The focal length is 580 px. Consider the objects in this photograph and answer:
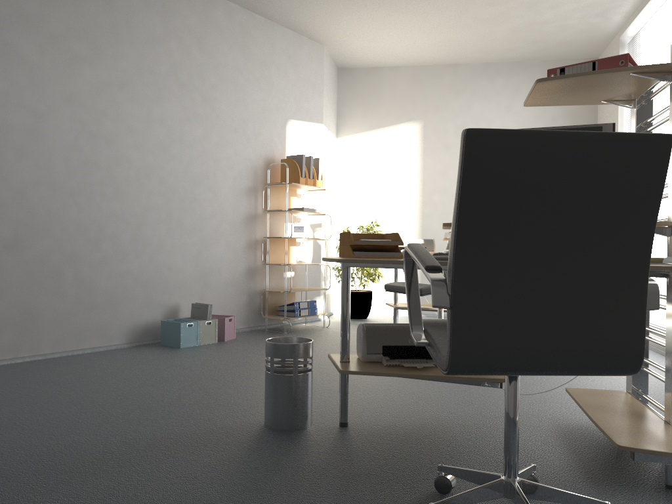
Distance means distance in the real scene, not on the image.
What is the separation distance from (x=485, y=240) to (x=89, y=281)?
11.7 feet

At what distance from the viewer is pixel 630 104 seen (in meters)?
2.61

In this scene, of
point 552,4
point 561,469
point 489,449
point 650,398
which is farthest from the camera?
point 552,4

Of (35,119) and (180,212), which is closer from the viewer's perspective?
(35,119)

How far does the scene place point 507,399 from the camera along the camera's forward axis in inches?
64.9

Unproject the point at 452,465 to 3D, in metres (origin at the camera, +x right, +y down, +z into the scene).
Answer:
(0.42, 0.76, 2.08)

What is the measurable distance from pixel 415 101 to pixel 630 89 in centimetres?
465

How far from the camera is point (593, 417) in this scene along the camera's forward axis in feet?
7.35

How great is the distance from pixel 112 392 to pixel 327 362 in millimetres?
1436

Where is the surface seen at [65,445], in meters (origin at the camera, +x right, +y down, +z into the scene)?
(-1.04, 0.74, 2.23)

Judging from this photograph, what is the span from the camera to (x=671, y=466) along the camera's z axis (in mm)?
1897

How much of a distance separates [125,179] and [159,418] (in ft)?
7.83

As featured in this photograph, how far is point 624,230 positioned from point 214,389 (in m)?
2.35

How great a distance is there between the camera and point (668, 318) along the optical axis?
2190 mm

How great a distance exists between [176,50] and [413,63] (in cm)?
310

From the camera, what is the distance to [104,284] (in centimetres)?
431

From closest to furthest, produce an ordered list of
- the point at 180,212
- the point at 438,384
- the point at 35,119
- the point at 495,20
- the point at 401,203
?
the point at 438,384 < the point at 35,119 < the point at 180,212 < the point at 495,20 < the point at 401,203

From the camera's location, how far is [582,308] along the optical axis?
4.66 ft

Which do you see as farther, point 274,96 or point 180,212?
point 274,96

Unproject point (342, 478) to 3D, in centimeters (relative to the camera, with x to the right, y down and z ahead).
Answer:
(2, 76, 195)

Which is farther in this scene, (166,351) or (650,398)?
(166,351)

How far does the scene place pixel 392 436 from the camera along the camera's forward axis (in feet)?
7.86

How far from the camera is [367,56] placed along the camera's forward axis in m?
6.64
